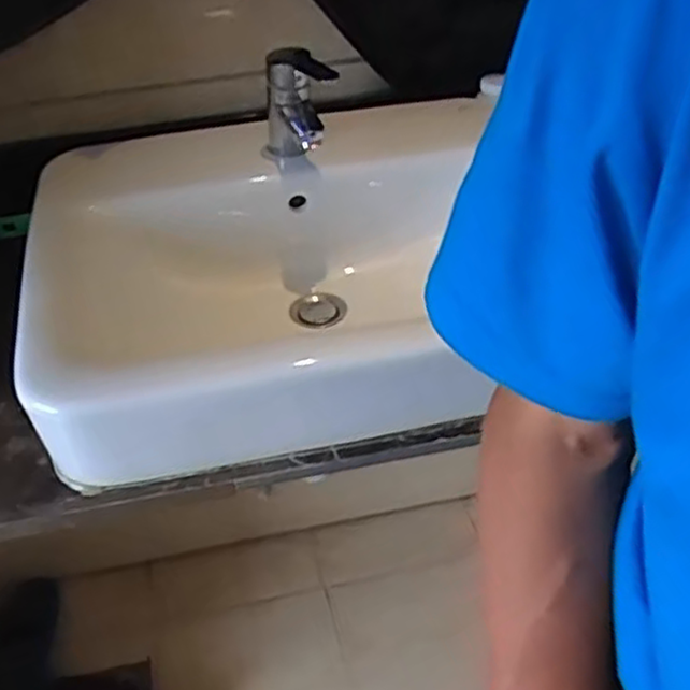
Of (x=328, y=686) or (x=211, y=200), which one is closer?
(x=211, y=200)

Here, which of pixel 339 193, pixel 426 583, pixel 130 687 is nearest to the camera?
pixel 339 193

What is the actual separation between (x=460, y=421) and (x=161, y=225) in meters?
0.363

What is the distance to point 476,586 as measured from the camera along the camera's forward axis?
135.2cm

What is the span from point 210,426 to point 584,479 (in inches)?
12.02

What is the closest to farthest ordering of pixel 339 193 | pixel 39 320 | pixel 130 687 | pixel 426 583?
1. pixel 39 320
2. pixel 339 193
3. pixel 130 687
4. pixel 426 583

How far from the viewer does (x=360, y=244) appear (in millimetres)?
855

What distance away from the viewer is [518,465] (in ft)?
1.269

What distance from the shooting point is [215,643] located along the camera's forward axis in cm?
129.0

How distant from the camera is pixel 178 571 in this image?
4.588ft

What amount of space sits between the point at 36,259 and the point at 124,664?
798 millimetres

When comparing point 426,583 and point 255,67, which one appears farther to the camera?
point 426,583

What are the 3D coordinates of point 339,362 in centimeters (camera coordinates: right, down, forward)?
(-0.5, 1.3, 59.3)

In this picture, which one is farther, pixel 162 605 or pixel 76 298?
pixel 162 605

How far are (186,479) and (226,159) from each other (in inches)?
14.29

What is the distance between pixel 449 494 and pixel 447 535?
0.099m

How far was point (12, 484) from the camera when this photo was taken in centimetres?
62.9

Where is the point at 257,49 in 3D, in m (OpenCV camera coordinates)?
(-0.097, -0.327, 0.859)

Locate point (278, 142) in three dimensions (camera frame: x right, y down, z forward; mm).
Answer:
(-69, -212, 814)

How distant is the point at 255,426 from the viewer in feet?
2.004

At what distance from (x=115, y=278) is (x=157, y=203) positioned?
0.087 metres

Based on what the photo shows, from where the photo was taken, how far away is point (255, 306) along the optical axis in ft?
2.789

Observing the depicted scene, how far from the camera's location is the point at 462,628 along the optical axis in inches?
51.05
